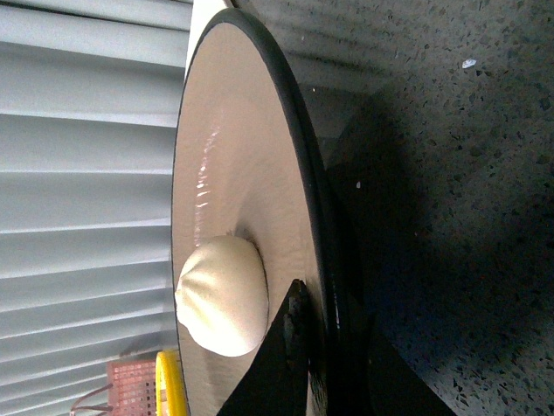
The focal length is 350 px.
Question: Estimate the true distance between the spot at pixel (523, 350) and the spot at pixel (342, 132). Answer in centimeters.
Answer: 11.4 centimetres

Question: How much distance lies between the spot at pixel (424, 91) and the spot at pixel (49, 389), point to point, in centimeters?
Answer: 158.7 centimetres

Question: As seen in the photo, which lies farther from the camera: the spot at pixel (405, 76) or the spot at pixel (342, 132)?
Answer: the spot at pixel (342, 132)

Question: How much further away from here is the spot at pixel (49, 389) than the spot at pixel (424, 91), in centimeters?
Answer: 112.1 centimetres

